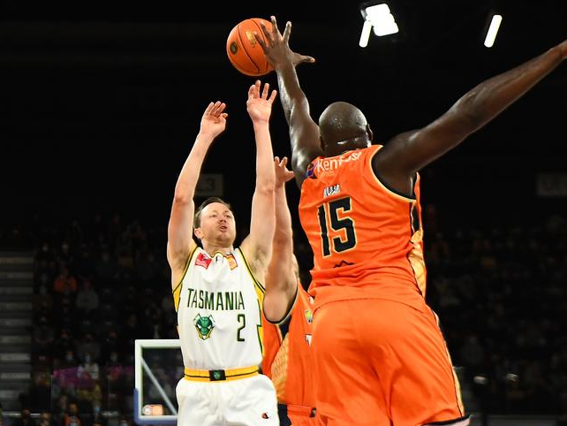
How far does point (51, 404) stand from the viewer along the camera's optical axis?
1262 centimetres

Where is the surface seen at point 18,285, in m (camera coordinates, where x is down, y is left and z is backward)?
(1.63, 5.99, -20.57)

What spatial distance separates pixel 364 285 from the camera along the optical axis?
14.0 feet

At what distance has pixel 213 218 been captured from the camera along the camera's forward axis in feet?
18.7

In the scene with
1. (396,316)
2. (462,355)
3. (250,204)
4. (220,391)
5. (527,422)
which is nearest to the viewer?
(396,316)

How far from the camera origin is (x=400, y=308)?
4168mm

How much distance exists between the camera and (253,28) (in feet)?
22.3

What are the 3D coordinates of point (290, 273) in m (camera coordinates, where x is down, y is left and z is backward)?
(0.40, -0.04, -6.08)

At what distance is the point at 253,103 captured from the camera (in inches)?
220

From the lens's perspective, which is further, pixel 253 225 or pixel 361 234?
pixel 253 225

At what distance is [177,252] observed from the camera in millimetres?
5562

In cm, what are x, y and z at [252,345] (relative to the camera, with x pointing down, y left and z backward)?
(79, 19, -546)

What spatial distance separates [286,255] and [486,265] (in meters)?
15.0

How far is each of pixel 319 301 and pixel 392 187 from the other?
0.66 meters

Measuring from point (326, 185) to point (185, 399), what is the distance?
1.68 meters

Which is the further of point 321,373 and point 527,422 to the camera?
point 527,422

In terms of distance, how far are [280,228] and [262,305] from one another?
1.76 ft

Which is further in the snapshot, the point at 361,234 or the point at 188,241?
the point at 188,241

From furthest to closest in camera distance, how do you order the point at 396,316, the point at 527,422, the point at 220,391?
the point at 527,422 → the point at 220,391 → the point at 396,316

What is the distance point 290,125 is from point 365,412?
178cm

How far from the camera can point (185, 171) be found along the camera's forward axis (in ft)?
18.0

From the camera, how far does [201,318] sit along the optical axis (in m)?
5.40

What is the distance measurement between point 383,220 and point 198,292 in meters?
1.56
